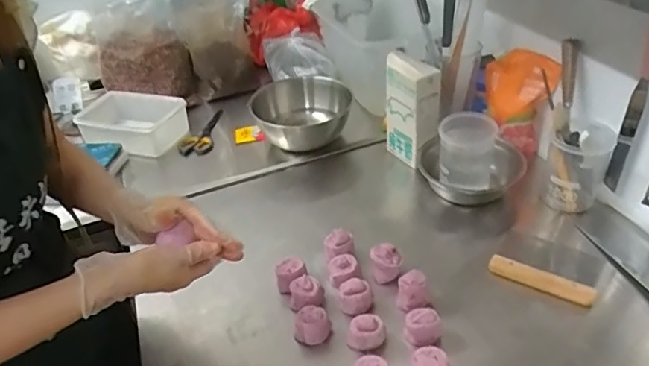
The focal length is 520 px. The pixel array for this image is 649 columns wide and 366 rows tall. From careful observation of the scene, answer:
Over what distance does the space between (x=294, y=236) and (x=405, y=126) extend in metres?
0.31

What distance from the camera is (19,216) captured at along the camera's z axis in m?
0.57

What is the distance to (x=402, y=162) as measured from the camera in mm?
1068

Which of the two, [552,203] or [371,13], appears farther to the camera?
[371,13]

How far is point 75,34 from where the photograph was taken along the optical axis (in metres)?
1.28

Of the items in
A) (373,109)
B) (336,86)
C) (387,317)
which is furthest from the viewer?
(373,109)

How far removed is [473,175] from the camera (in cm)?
92.1

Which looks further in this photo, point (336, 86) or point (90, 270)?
point (336, 86)

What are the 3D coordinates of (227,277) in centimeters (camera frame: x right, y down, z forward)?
(-16.3, 15.9, 86.7)

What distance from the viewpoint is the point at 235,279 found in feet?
2.90

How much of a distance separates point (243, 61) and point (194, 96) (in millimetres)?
151

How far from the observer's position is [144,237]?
2.076 feet

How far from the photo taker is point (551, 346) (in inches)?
27.83

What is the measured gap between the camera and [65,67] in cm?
132.4

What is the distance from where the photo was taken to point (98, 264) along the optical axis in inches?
21.96

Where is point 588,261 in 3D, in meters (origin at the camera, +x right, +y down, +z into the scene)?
(0.490, 0.145, 0.962)

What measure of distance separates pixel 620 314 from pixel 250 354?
64.4cm

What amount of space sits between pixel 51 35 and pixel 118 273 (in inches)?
39.47

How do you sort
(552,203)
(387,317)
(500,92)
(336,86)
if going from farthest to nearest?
(336,86) → (500,92) → (552,203) → (387,317)

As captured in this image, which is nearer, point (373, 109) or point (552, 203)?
point (552, 203)

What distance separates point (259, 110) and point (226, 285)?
44.9cm

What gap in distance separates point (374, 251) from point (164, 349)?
344 millimetres

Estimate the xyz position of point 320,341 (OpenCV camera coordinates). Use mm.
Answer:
(-6, 224, 732)
